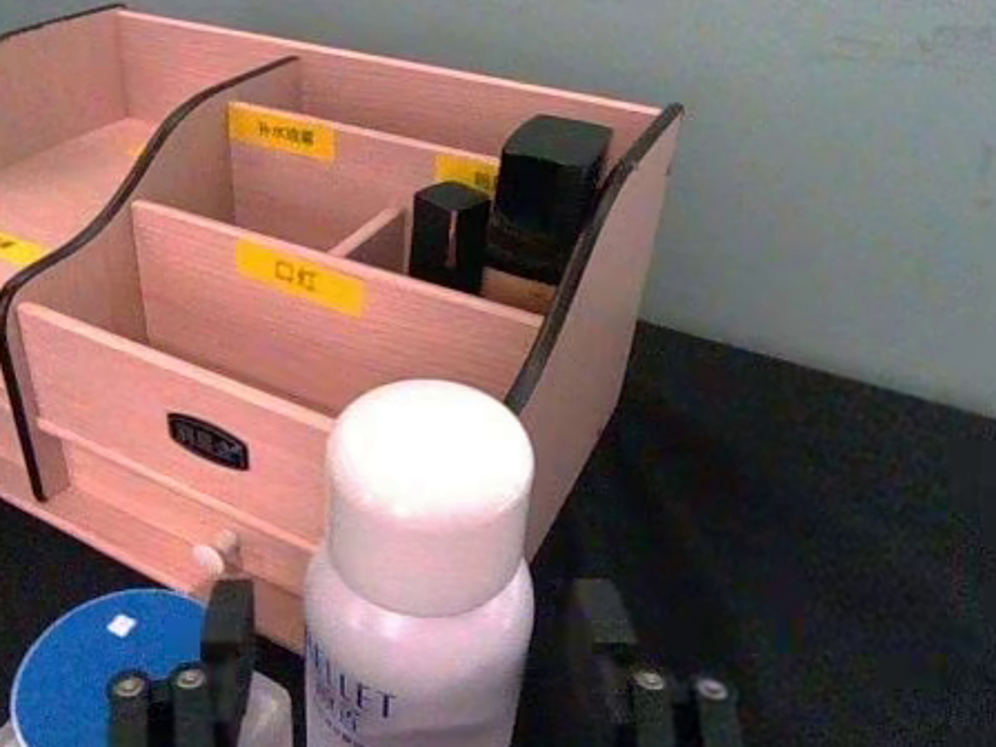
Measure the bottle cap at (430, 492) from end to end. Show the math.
Real span ~ 4.1 cm
Opposite edges: (430, 381), (430, 614)
Span in pixels = 614 - 381 = 233 px
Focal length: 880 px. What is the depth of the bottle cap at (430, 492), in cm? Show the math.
Distance = focal length * real span / span in pixels = 880 * 4.1 / 233 = 15.5 cm
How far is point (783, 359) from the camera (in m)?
0.438
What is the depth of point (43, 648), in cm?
21.4
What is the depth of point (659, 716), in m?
0.129
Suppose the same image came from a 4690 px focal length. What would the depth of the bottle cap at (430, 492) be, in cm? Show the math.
Distance = focal length * real span / span in pixels = 4690 * 4.1 / 233 = 82.5 cm
